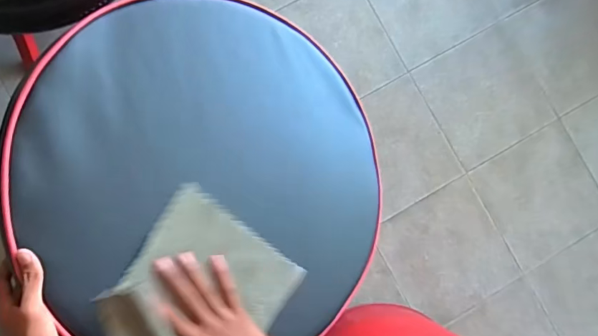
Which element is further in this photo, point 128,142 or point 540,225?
point 540,225

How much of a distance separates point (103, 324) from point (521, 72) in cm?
146.7

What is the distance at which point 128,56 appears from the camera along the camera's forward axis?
52.0cm

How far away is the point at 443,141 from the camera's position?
56.17 inches

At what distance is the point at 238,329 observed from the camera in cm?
51.4

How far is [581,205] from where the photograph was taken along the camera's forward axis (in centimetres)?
145.3

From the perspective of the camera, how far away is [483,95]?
4.618 feet

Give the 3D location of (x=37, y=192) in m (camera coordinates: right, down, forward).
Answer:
(-0.291, 0.027, 0.443)

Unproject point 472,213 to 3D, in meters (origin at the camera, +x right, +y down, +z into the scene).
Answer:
(0.558, 0.147, 1.438)

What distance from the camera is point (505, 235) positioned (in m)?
1.453

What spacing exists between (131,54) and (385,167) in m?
1.042

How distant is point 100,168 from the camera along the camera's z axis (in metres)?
0.492

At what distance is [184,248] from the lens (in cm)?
51.5

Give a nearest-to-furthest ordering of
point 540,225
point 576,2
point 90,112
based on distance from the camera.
point 90,112 < point 576,2 < point 540,225

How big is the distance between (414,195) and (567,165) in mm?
503

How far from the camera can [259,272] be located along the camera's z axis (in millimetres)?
562

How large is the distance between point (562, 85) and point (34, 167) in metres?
1.495

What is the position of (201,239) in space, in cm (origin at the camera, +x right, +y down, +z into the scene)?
(-12.5, 9.1, 52.9)

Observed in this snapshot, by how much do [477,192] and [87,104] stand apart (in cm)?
126.7

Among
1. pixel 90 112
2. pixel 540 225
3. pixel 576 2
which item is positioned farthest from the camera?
pixel 540 225

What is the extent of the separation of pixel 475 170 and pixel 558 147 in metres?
0.275

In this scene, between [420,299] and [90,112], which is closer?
[90,112]
